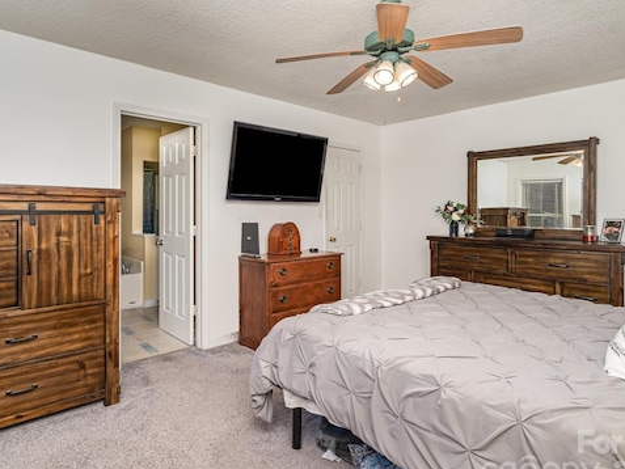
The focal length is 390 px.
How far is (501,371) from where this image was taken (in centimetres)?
151

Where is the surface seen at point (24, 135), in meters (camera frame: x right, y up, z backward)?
(-2.02, 0.69, -2.65)

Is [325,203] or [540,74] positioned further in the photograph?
[325,203]

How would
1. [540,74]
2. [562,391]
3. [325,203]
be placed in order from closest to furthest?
1. [562,391]
2. [540,74]
3. [325,203]

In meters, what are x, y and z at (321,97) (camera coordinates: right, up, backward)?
(0.09, 1.44, -4.12)

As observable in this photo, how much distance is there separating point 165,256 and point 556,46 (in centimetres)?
395

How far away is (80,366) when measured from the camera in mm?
2464

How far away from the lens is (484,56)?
10.1ft

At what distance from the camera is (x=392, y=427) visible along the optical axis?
1589mm

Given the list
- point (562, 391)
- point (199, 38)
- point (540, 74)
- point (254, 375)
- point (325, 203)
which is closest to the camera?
point (562, 391)

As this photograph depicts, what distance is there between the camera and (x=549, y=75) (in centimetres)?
354

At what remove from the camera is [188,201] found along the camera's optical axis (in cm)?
379

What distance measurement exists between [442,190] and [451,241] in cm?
87

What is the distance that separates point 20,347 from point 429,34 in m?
3.23

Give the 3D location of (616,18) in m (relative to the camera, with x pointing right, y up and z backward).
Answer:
(1.89, 1.35, -2.53)

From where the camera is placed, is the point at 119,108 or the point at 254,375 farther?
the point at 119,108

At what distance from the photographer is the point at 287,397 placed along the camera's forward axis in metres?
2.06

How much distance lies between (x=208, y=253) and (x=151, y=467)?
6.61 feet

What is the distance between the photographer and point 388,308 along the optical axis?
2.45 metres

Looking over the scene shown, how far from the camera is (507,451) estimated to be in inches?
50.6

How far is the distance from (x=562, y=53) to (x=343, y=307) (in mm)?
2577

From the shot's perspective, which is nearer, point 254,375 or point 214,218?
point 254,375

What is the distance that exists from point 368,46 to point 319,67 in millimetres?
1293
